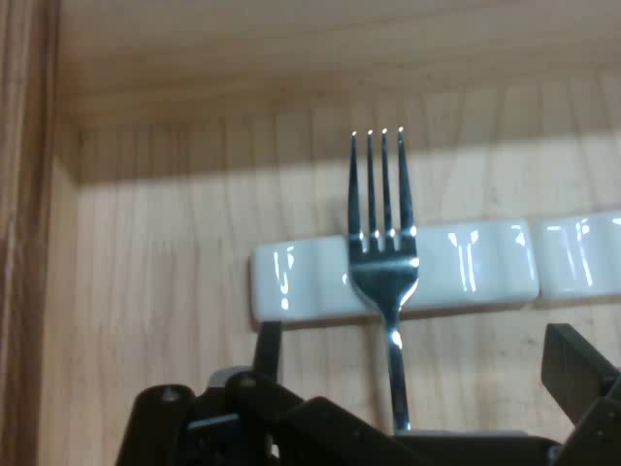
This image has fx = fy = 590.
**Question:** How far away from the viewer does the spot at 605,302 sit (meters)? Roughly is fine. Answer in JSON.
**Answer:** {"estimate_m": 0.24}

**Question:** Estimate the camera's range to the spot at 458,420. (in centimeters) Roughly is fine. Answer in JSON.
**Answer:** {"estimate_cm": 23}

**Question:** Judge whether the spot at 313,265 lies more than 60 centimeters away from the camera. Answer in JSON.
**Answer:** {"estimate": false}

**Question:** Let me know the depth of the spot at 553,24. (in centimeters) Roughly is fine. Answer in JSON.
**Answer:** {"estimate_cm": 23}

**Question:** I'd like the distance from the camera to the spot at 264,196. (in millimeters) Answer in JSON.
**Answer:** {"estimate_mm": 264}

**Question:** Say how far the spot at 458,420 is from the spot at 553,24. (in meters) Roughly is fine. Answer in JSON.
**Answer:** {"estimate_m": 0.16}

